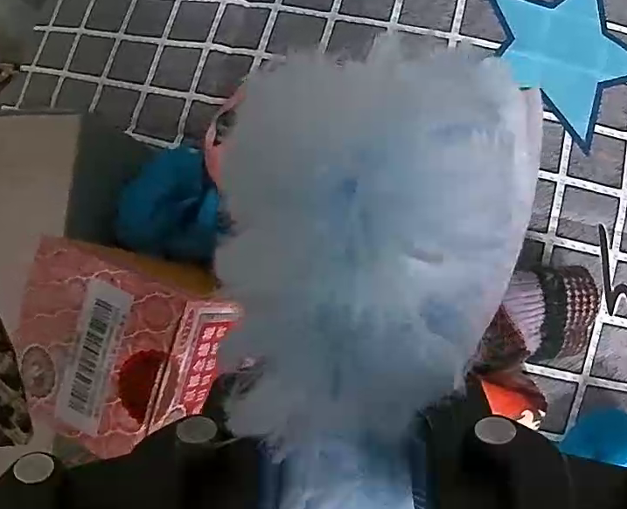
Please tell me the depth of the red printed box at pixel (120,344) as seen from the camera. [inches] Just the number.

7.8

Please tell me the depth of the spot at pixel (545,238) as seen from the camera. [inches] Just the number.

12.0

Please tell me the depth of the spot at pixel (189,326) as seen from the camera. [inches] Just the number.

8.0

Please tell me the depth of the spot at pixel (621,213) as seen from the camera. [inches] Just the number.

11.5

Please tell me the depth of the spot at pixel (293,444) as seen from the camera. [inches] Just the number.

3.7

